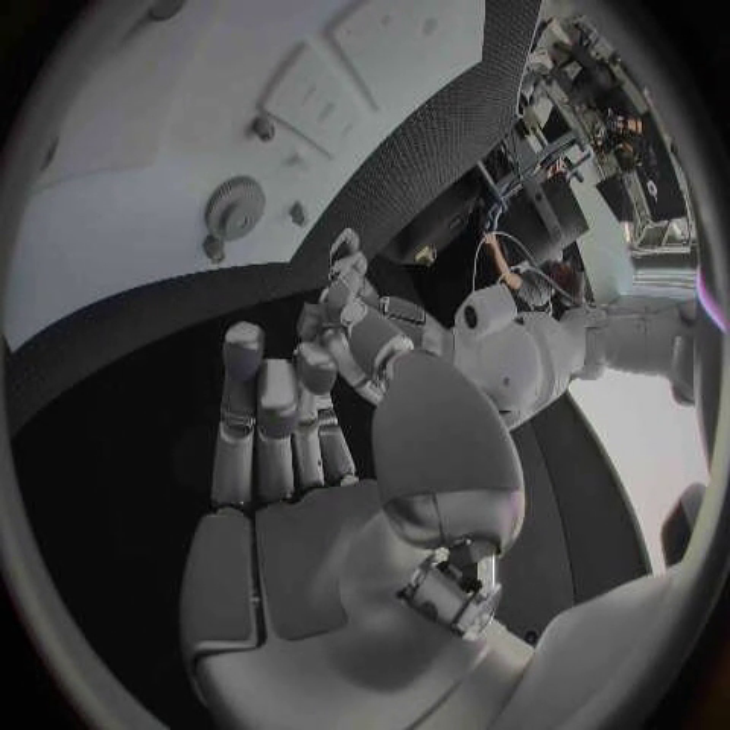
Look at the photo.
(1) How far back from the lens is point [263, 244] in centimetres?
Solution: 24.1 cm
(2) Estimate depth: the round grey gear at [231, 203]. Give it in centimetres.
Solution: 14.2 cm
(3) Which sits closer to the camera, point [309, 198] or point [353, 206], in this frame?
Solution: point [309, 198]
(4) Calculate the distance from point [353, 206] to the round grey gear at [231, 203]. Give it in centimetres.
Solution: 23.1 cm
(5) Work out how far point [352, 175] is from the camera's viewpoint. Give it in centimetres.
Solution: 24.2 cm
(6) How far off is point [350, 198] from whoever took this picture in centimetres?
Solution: 29.2 cm
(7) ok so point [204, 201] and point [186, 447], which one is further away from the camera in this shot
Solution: point [186, 447]
